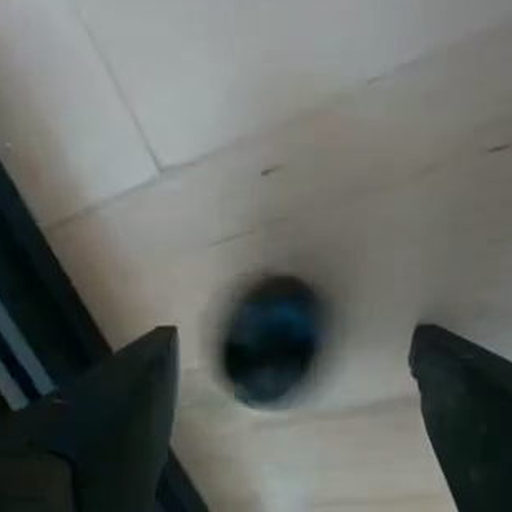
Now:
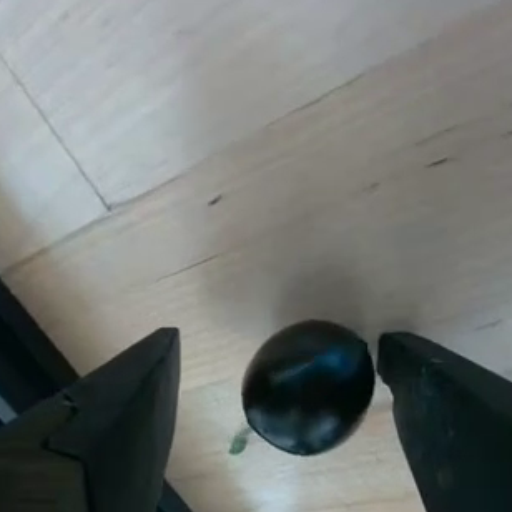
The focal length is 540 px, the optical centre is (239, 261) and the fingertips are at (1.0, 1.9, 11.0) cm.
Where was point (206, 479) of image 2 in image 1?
[216, 464]
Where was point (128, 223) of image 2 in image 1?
[179, 187]
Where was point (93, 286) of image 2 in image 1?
[134, 249]
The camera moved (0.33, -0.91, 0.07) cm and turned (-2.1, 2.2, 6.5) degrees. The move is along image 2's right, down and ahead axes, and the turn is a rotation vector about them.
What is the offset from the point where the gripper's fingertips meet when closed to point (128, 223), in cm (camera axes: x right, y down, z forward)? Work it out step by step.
In image 1: (179, 187)
Lens distortion: small
Without the rotation = (179, 187) rotated by (2.1, -2.2, -6.5) degrees = (148, 175)
Disparity in y = 175 - 223 = -48 px
Pixels from centre = 175 - 261 = -86 px
Depth = (focal length · move down - pixels from centre · move ahead) / disparity = (540 · (-0.91) - (-86) · 0.07) / (-48) = (-491.4 - (-6.02)) / (-48) = -485.38 / (-48) = 10.1 cm
Right of the camera = (x - centre x) · depth / focal length = (128 - 239) · 10.1 / 540 = -2.1 cm
Down from the camera = (y - centre y) · depth / focal length = (223 - 261) · 10.1 / 540 = -0.7 cm
Offset = (right, down, depth) - fingertips = (-2.1, -0.7, 10.1) - (1.0, 1.9, 11.0) = (-3.1, -2.6, -0.9) cm
If I closed now, would that point be between the fingertips? no
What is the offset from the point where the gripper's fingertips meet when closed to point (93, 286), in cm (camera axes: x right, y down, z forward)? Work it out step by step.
In image 1: (134, 249)
Lens distortion: small
Without the rotation = (134, 249) rotated by (2.1, -2.2, -6.5) degrees = (110, 242)
Disparity in y = 242 - 286 = -44 px
Pixels from centre = 242 - 261 = -19 px
Depth = (focal length · move down - pixels from centre · move ahead) / disparity = (540 · (-0.91) - (-19) · 0.07) / (-44) = (-491.4 - (-1.33)) / (-44) = -490.07 / (-44) = 11.1 cm
Right of the camera = (x - centre x) · depth / focal length = (93 - 239) · 11.1 / 540 = -3.0 cm
Down from the camera = (y - centre y) · depth / focal length = (286 - 261) · 11.1 / 540 = 0.5 cm
Offset = (right, down, depth) - fingertips = (-3.0, 0.5, 11.1) - (1.0, 1.9, 11.0) = (-4.0, -1.4, 0.1) cm
If I closed now, would that point be between the fingertips? maybe
